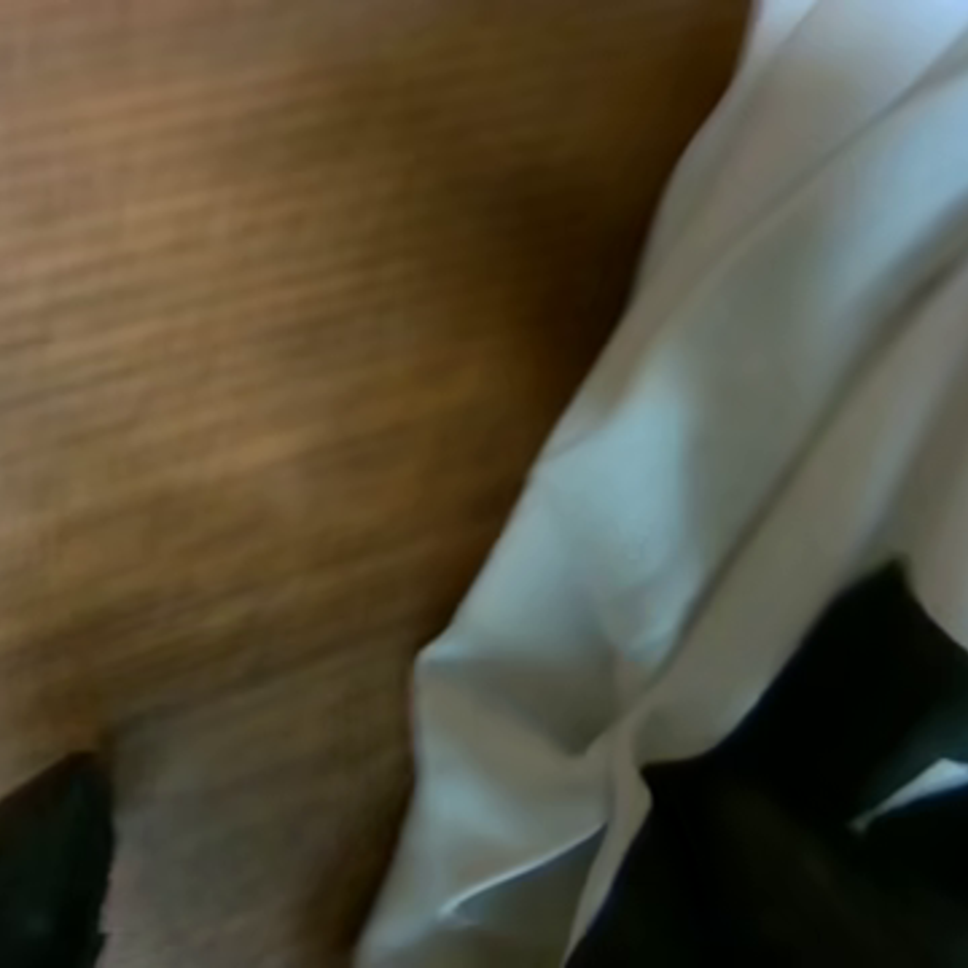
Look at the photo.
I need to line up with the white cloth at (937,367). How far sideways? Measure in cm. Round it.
right: 6

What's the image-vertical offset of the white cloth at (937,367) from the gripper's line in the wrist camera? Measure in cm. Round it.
up: 4

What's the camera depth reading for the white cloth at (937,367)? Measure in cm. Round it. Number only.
10

